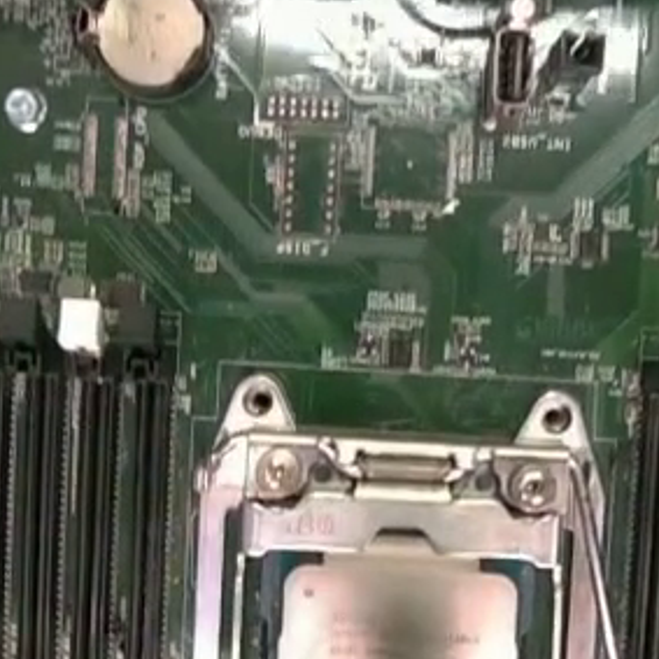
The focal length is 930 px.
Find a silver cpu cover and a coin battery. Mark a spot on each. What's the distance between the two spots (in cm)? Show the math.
Silver cpu cover: at (394, 478), depth ≈ 16.8 cm
Coin battery: at (150, 36), depth ≈ 16.5 cm
Offset in the image plane ≈ 9.1 cm
Depth offset = 16.8 − 16.5 = 0.3 cm
Total distance = √(offset in the image plane² + depth offset²) = √(9.1² + 0.3²) = 9.1 cm
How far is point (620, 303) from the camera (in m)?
0.173
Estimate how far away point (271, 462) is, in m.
0.169
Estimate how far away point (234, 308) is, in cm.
17.3
